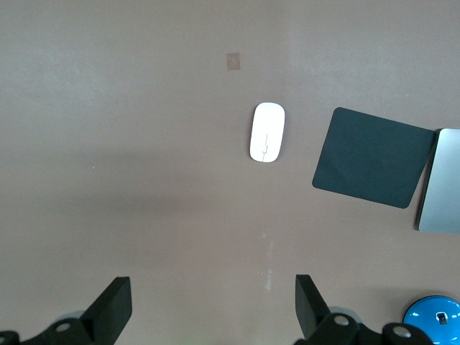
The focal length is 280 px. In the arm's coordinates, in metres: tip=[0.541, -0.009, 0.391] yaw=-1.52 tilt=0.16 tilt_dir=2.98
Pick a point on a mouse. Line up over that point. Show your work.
Mouse: at (267, 131)
Spot straight below the gripper: (233, 158)
Error right in the image ≈ 0.066 m
Error up in the image ≈ 0.053 m
Image right, in the arm's axes = (cos(yaw), sin(yaw)) = (cos(-1.52), sin(-1.52)) = (0.051, -0.999)
Image up, in the arm's axes = (-sin(yaw), cos(yaw)) = (0.999, 0.051)
Move = error right × image right + error up × image up = 0.066 × (0.051, -0.999) + 0.053 × (0.999, 0.051) = (0.056, -0.063) m
Target = tip + move = (0.541, -0.009) + (0.056, -0.063) = (0.597, -0.072) m
Distance to move = √(0.056² + (-0.063)²) = 0.084 m
Lined up already (within 0.02 m)? 0.084 ≥ 0.02, so no
